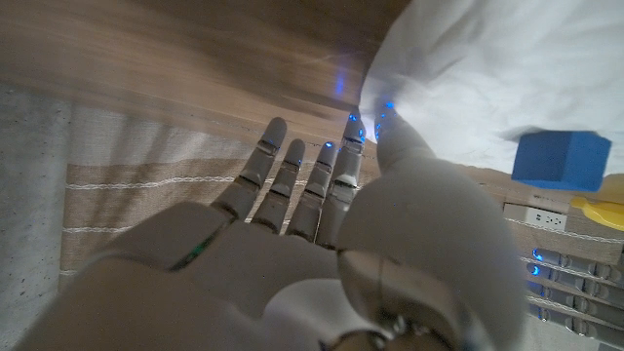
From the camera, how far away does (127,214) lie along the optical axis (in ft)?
1.824

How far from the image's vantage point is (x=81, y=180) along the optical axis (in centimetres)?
53.8

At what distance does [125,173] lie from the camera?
546mm

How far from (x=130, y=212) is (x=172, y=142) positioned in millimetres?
195

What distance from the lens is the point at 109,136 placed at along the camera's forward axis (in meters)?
0.538

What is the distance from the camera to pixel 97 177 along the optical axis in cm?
54.1

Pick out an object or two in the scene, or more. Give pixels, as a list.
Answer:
- blue block (561, 158)
- tissue (507, 68)

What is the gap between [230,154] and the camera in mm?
582

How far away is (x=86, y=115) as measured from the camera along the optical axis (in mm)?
530

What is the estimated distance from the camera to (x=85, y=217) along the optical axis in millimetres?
542

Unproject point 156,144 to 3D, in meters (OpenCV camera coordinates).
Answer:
(-0.401, -0.090, 0.551)

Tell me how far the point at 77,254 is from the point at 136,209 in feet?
0.548

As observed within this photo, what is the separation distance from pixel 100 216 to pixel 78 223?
5.3 cm

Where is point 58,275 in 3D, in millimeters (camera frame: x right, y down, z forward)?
(-632, 209, 538)

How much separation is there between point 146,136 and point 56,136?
201 mm
